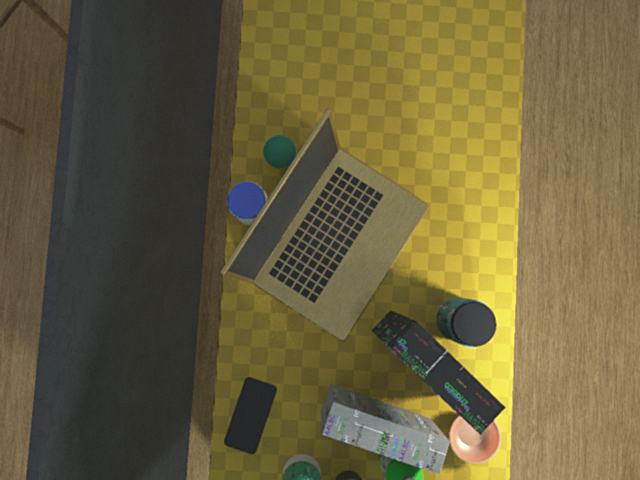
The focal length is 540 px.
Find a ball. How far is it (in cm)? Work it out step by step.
Location: (279, 151)
Opposite edges: (279, 135), (279, 167)
Span in pixels = 167 - 135 = 32 px
Actual span ~ 6.3 cm
Depth = focal length * actual span / span in pixels = 540 * 6.3 / 32 = 106.3 cm
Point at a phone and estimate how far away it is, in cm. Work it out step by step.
Location: (250, 415)
Opposite edges: (239, 449), (261, 381)
Span in pixels = sqrt((261 - 239)**2 + (449 - 381)**2) = 71 px
Actual span ~ 14.1 cm
Depth = focal length * actual span / span in pixels = 540 * 14.1 / 71 = 107.2 cm
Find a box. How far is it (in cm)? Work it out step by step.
Location: (439, 370)
Opposite edges: (426, 382), (451, 355)
Span in pixels = sqrt((451 - 426)**2 + (382 - 355)**2) = 37 px
Actual span ~ 5.7 cm
Depth = focal length * actual span / span in pixels = 540 * 5.7 / 37 = 83.2 cm
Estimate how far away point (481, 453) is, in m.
1.075
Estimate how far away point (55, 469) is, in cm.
91.3
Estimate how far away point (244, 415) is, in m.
1.080
